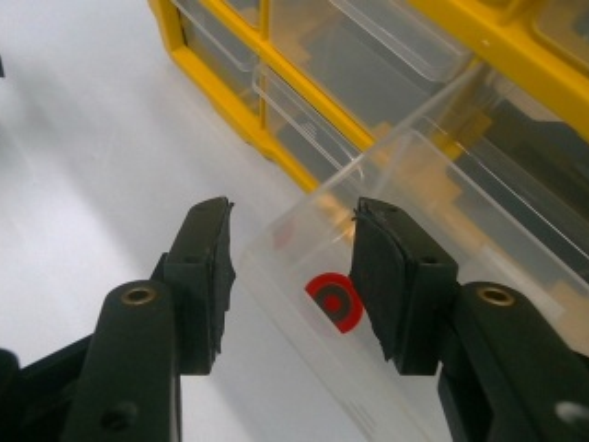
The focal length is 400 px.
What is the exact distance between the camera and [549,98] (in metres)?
0.135

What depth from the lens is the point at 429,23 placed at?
15.3cm

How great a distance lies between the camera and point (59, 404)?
0.059 m

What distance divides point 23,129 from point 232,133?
19.5 cm

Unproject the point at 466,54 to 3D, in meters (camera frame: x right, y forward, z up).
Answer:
(0.061, 0.148, 0.060)

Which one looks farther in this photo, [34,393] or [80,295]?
[80,295]

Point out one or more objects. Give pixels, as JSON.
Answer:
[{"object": "red ring", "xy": [335, 299]}]

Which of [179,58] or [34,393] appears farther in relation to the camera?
[179,58]

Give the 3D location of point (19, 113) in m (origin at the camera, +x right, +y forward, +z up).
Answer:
(-0.260, 0.355, 0.102)

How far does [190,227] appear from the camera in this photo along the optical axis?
3.53 inches

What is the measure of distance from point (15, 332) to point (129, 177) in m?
0.150

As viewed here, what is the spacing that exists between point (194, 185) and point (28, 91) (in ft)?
0.643

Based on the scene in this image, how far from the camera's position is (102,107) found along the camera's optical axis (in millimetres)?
365

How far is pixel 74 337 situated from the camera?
0.288m

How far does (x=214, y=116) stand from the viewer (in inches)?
14.61

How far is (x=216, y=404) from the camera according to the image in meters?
0.282

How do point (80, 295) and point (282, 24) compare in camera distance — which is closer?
point (282, 24)

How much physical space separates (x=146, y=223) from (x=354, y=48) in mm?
218
